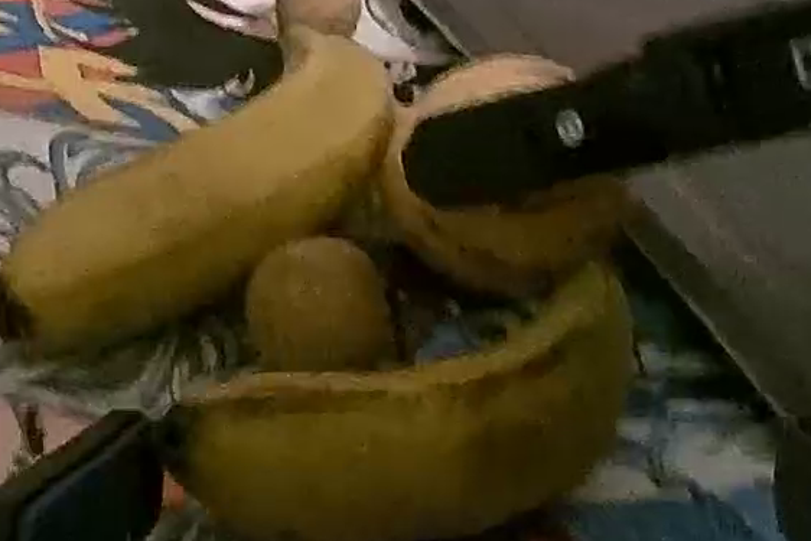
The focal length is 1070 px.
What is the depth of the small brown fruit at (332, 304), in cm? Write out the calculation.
Physical size ≈ 2.6 cm
Endpoints: (246, 304), (388, 304)
Apparent size = 388 - 246 = 142 px
Depth = focal length · physical size / apparent size = 1070 · 2.6 / 142 = 19.6 cm
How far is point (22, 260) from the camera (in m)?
0.174
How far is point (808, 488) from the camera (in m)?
0.130
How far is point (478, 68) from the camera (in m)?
0.227
